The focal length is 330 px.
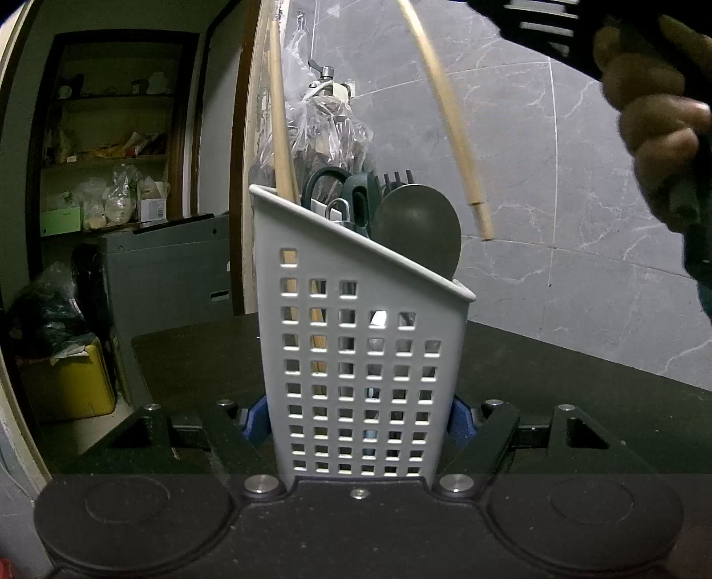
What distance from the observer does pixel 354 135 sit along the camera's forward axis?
52.3cm

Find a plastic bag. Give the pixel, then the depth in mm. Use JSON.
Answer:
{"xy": [324, 129], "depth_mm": 509}

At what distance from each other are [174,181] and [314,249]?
76.23 inches

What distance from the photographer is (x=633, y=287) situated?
339 mm

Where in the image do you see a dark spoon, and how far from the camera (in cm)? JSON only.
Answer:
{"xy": [416, 235], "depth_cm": 11.9}

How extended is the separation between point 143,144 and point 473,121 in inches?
70.81

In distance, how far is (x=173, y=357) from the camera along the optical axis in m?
0.361

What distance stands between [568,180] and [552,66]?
0.626 feet

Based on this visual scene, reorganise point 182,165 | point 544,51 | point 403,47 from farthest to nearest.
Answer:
point 182,165 > point 403,47 > point 544,51

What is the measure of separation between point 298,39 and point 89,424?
173.4 cm

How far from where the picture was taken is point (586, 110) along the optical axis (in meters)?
0.330

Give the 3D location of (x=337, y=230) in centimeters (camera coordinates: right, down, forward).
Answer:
(-0.6, -2.1, 9.1)

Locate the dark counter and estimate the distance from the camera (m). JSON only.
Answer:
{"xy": [578, 382], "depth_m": 0.327}

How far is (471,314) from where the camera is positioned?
21.36 inches

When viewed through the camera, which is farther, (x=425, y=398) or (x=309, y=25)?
(x=309, y=25)

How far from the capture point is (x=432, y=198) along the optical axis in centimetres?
11.7

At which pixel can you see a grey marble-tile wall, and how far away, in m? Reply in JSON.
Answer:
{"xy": [556, 156], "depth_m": 0.386}

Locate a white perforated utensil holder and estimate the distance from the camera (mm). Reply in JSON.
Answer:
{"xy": [356, 356], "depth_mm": 104}

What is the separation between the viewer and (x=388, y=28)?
20.80 inches

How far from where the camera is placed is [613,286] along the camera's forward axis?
36.2 cm

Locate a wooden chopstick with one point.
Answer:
(280, 124)

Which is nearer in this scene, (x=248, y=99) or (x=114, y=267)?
(x=248, y=99)

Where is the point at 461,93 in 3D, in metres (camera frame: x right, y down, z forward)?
(0.174, -0.367, 0.467)
